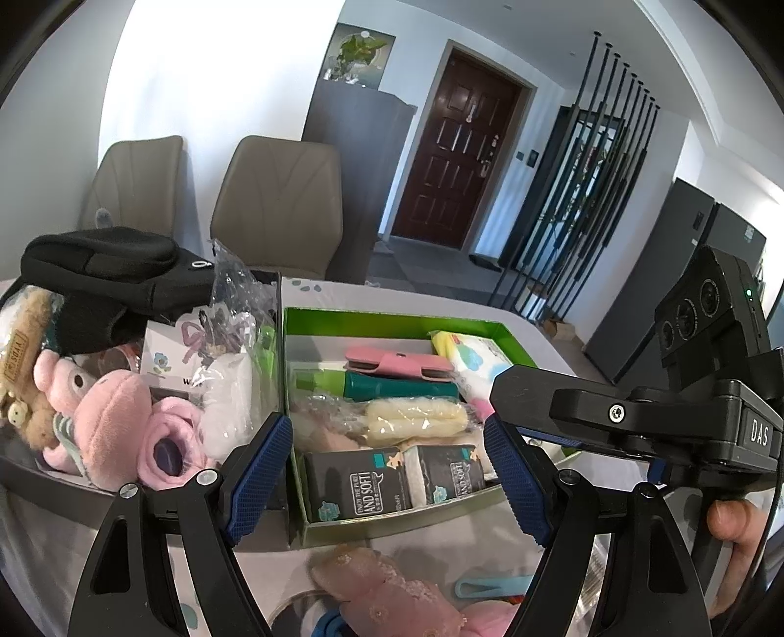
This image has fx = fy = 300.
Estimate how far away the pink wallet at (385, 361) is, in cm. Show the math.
Actual size ≈ 9.7 cm
Opposite edges: (346, 357), (453, 370)
Size in the image = √((453 − 346)² + (370 − 357)²) = 108 px
Depth = focal length × actual size ÷ size in the image = 300 × 9.7 ÷ 108 = 26.9 cm
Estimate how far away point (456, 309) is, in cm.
51.7
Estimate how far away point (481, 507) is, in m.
0.224
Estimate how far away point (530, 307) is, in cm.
227.7
